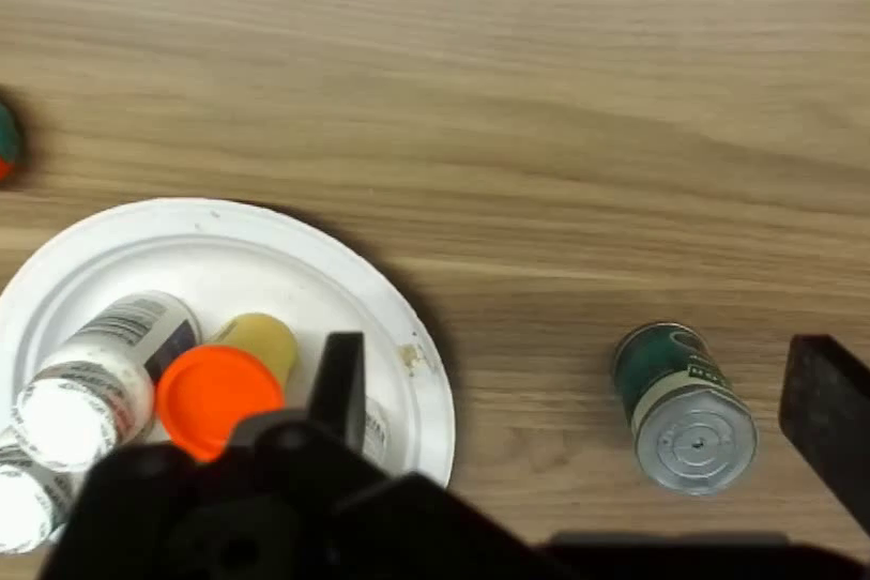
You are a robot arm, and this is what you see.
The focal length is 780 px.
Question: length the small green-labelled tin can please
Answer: 74 millimeters.

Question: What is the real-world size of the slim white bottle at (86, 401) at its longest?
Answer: 87 millimeters.

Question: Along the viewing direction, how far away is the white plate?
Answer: 348 millimeters.

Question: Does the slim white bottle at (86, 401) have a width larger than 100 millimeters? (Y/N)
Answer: N.

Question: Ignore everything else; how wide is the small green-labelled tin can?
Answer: 40 millimeters.

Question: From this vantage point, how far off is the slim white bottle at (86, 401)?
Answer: 284 millimeters.

